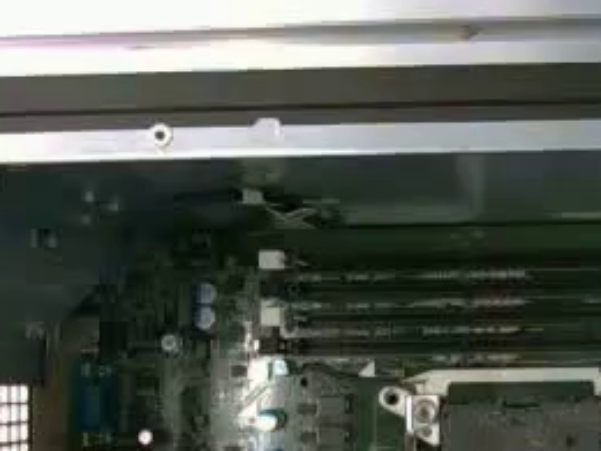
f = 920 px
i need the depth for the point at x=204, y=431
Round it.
0.34 metres or so.
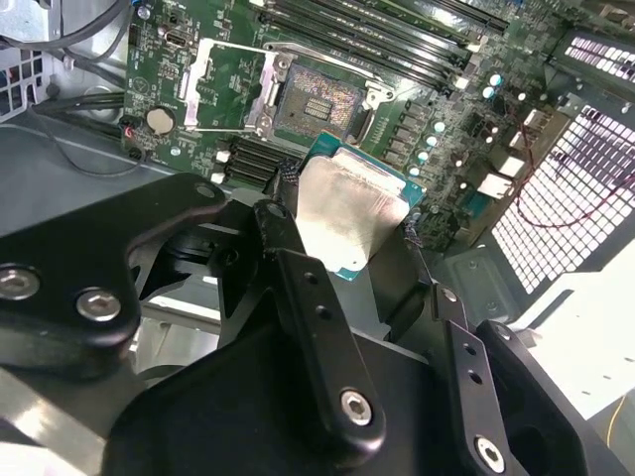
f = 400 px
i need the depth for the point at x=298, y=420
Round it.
0.06 metres or so.
